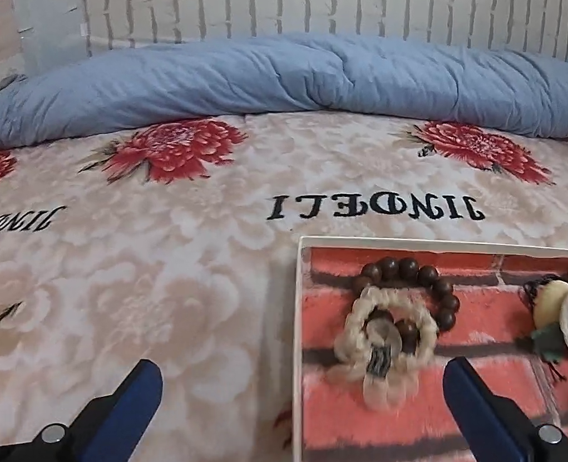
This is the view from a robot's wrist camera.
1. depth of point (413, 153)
It's about 53.4 cm away.
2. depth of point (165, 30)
It's about 92.7 cm away.
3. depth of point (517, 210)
It's about 40.1 cm away.
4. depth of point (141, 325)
It's about 26.4 cm away.
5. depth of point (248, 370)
It's about 23.4 cm away.
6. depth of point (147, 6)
It's about 87.0 cm away.
